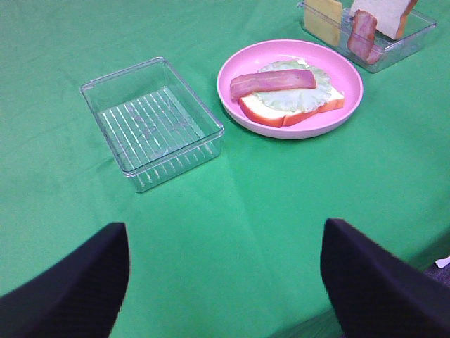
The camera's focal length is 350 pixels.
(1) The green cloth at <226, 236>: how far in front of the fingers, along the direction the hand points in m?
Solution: 0.229m
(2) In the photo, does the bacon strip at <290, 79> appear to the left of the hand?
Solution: No
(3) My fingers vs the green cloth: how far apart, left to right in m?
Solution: 0.006m right
